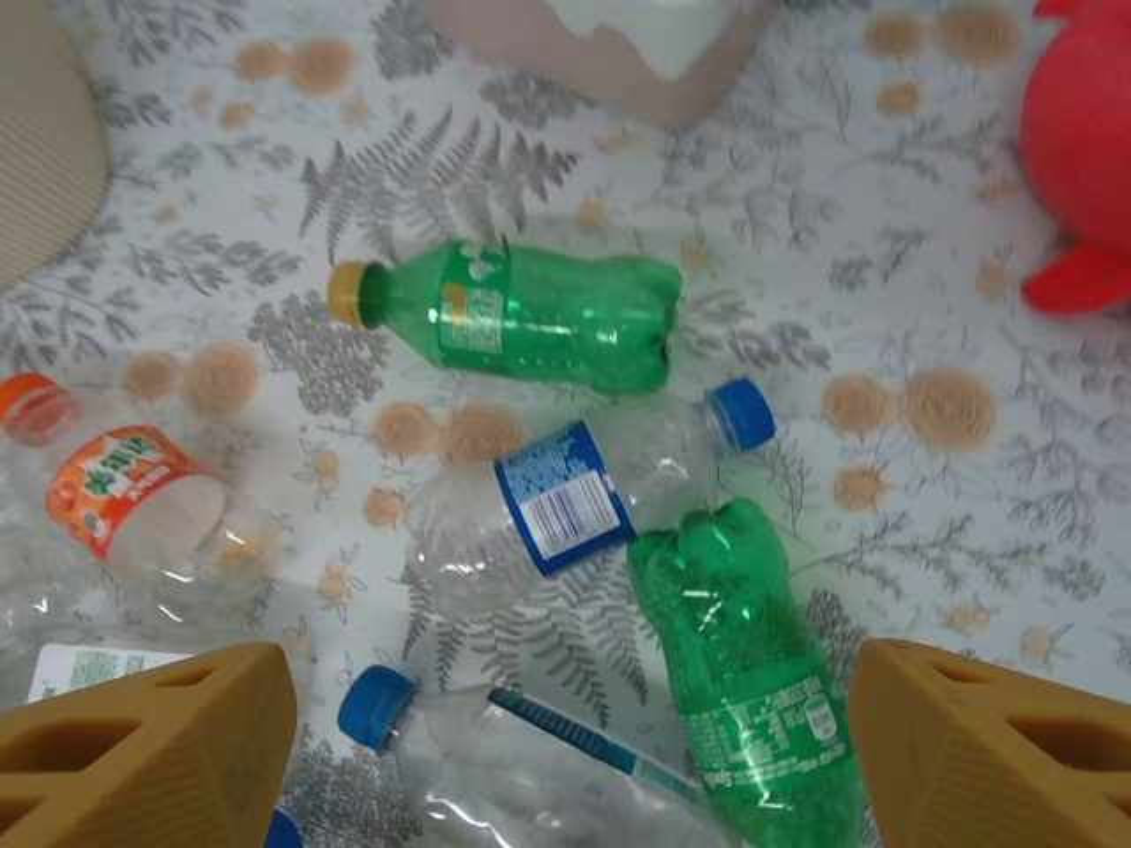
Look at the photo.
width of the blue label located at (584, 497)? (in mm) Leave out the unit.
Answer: 42
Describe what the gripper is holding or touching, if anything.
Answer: The gripper isn't holding anything between its jaws.
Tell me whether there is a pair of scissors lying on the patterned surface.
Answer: No, there isn't.
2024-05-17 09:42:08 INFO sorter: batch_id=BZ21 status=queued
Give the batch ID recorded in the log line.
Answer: The batch ID is BZ21.
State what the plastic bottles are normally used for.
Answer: Holding drinks.
